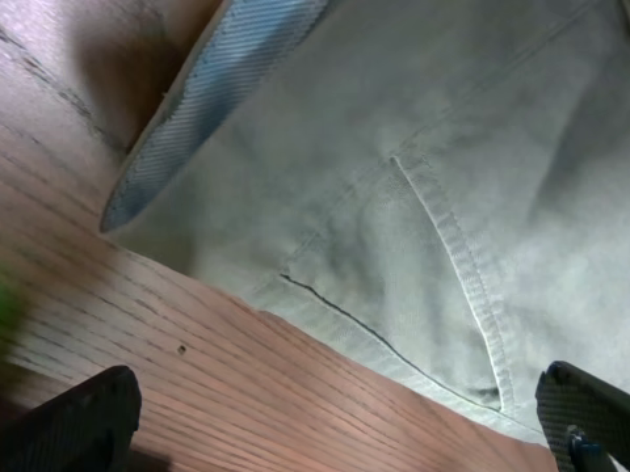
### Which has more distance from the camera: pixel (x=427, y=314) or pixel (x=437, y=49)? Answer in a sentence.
I think pixel (x=427, y=314).

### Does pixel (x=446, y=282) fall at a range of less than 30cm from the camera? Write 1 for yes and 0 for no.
1

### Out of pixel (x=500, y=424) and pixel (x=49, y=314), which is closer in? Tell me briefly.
Pixel (x=49, y=314), by the look of it.

